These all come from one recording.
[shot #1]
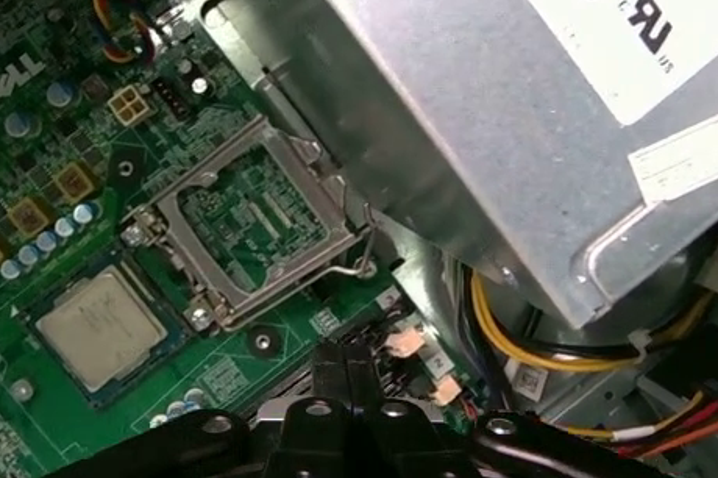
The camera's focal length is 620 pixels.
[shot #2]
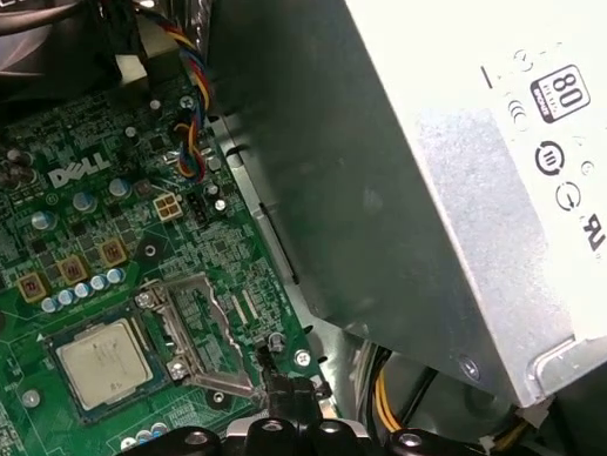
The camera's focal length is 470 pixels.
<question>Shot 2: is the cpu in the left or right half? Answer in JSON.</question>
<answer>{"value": "left"}</answer>
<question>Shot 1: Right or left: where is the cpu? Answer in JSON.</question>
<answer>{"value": "left"}</answer>
